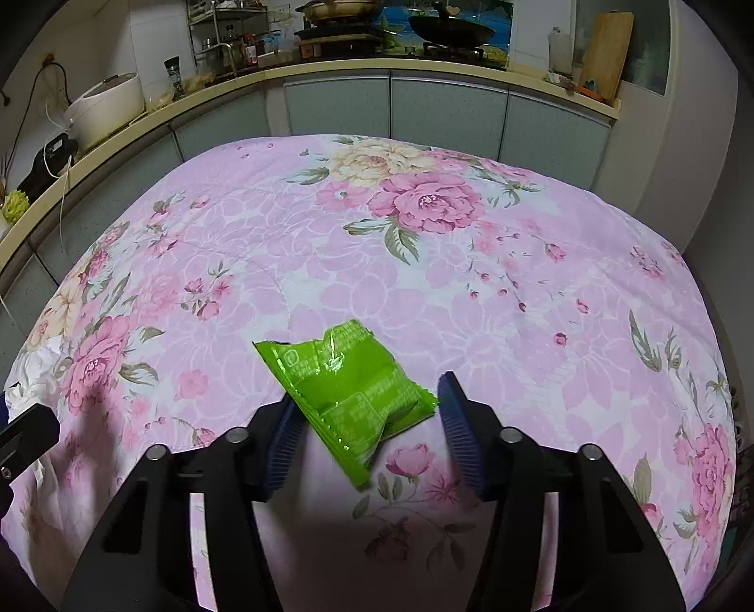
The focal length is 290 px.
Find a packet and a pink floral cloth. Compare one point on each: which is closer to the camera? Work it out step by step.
Packet: pixel (357, 398), depth ≈ 9.6 cm
Pink floral cloth: pixel (564, 315), depth ≈ 13.9 cm
Depths: 9.6 < 13.9
Closer: packet
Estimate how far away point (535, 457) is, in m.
0.064
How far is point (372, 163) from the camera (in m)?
0.237
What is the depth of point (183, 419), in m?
0.109
